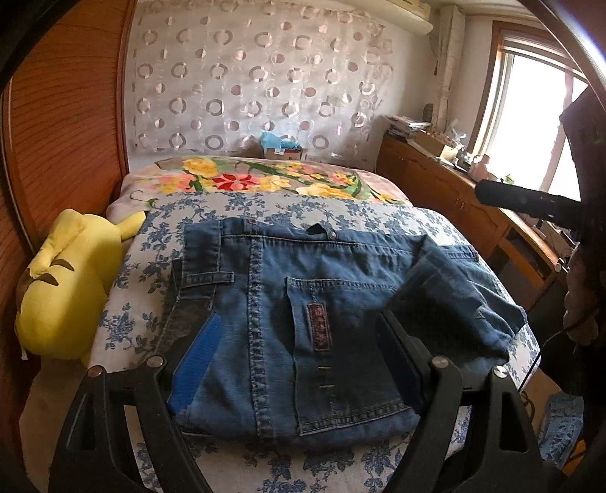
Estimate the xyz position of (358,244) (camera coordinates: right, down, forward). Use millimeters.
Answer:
(80, -10, 296)

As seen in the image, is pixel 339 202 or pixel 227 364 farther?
pixel 339 202

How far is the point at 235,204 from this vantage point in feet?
1.296

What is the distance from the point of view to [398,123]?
1776 millimetres

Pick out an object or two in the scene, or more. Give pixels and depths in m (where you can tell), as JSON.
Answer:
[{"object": "floral blanket", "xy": [265, 178], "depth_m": 1.112}, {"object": "yellow plush toy", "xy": [64, 288]}, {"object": "wooden sideboard", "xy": [455, 190], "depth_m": 1.296}]

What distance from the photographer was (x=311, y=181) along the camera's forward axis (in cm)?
118.0

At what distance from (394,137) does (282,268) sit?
2157 millimetres

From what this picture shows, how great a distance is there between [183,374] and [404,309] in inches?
9.00

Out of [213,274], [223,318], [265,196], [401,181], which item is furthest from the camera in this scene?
[401,181]

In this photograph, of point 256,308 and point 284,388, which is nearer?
point 284,388

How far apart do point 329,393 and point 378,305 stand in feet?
0.373

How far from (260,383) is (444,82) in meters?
2.407

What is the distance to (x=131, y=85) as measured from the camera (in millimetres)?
1197

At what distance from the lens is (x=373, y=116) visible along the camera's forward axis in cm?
181.3

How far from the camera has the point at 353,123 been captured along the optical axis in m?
1.832

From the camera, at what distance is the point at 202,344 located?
3.39 inches

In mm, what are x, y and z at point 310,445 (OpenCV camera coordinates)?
(10, 143, 130)

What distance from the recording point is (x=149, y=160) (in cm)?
169.6
